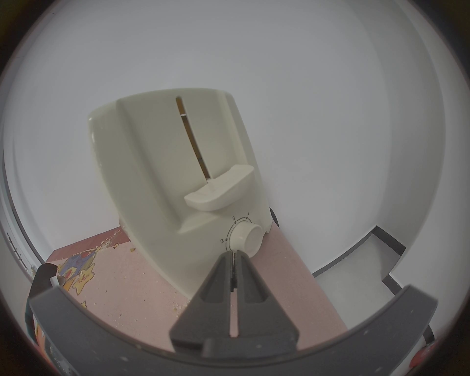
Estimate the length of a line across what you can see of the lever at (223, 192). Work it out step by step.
Real size ~ 2.1 cm
Opposite edges: (215, 178), (230, 204)
Size in the image = sqrt((230 - 215)**2 + (204 - 178)**2) = 30 px
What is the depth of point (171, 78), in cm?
20.3
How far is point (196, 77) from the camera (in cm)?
21.2
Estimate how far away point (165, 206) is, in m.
0.067
